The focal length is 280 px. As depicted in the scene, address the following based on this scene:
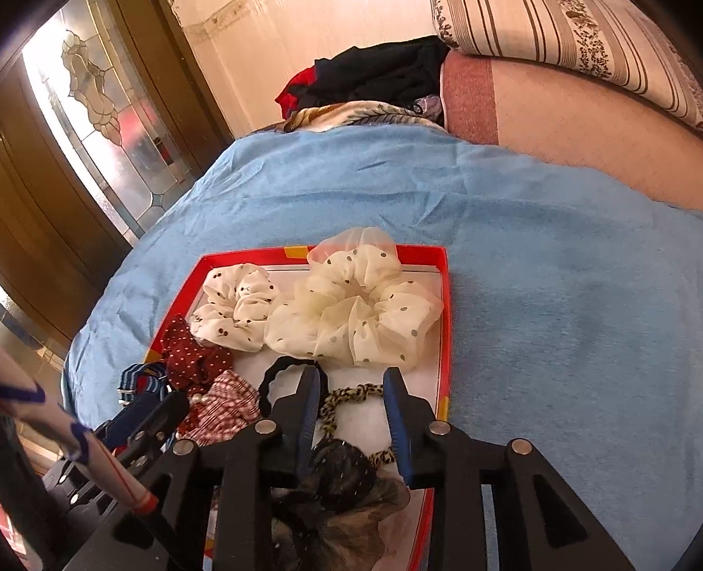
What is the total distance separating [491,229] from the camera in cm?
25.5

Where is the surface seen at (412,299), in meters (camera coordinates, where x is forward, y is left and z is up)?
(0.183, -0.041, -0.009)

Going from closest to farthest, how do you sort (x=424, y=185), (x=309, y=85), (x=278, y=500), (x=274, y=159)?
(x=278, y=500), (x=424, y=185), (x=274, y=159), (x=309, y=85)

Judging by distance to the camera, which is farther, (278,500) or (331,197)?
(331,197)

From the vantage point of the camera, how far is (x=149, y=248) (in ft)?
1.404

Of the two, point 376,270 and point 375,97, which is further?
point 375,97

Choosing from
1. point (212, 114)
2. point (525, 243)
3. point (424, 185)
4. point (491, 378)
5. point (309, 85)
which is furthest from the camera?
point (212, 114)

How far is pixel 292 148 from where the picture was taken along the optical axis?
18.86 inches

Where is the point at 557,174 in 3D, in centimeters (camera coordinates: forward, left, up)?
(30.3, -30.6, 17.1)

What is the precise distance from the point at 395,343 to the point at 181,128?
1066 millimetres

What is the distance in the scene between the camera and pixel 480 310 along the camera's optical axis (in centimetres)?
20.2

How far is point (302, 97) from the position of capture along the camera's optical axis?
0.599m

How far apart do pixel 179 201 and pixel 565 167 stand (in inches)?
31.15

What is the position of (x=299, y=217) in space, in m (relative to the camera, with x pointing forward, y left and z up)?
(0.342, 0.066, 0.087)

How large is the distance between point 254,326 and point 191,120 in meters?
1.011

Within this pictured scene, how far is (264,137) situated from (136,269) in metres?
0.382

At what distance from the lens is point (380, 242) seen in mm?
208

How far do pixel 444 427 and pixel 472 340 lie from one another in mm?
130

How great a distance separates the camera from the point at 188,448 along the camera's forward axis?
0.061 m

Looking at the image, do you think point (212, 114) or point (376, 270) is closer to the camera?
point (376, 270)

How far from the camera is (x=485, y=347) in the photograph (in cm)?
18.1

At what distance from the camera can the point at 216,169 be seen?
0.547 metres

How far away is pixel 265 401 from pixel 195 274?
180 millimetres
